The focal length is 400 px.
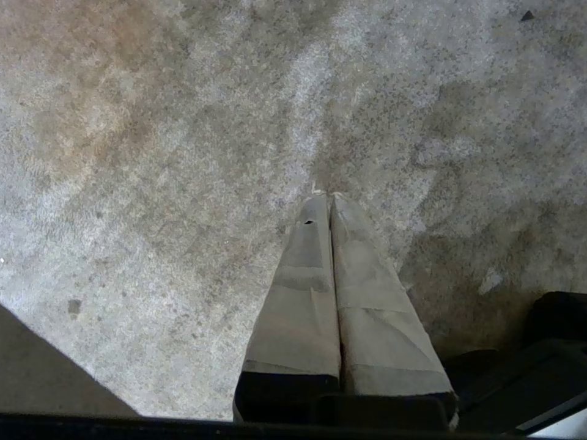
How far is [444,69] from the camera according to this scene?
18.55 inches

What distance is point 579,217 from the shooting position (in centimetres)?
50.1

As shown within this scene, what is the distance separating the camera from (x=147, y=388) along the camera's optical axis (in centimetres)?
55.5

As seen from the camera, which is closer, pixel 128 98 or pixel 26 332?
pixel 128 98

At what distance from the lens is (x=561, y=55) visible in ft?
1.53

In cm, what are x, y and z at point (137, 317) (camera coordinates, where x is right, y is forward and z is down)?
(-21.4, 53.6, 13.4)

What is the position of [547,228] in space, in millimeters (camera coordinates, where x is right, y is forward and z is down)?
(326, 505, 11)

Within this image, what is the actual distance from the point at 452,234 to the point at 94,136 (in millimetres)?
472

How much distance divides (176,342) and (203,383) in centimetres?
7.2

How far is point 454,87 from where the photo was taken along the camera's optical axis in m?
0.47

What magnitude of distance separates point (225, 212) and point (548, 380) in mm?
376

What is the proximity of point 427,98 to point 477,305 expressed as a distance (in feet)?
0.92

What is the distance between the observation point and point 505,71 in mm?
470

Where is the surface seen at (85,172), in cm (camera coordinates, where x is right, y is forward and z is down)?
(-26.6, 50.1, -6.1)

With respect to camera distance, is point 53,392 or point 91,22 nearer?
point 91,22

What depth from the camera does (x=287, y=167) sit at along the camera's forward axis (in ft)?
1.63

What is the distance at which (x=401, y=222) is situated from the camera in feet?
1.67

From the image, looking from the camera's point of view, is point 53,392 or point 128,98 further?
point 53,392

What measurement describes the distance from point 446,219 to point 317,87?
23.3cm

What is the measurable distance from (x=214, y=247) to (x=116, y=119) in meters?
0.20

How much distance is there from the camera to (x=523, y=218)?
1.652ft
